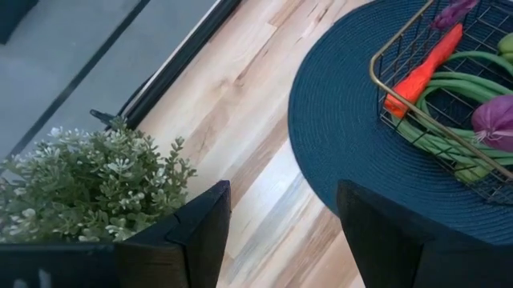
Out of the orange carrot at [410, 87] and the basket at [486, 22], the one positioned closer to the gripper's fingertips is the orange carrot.
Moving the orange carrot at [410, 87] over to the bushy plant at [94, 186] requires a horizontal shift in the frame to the left.
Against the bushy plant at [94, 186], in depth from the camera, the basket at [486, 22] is farther.
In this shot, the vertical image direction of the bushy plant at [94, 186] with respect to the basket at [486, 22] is down.
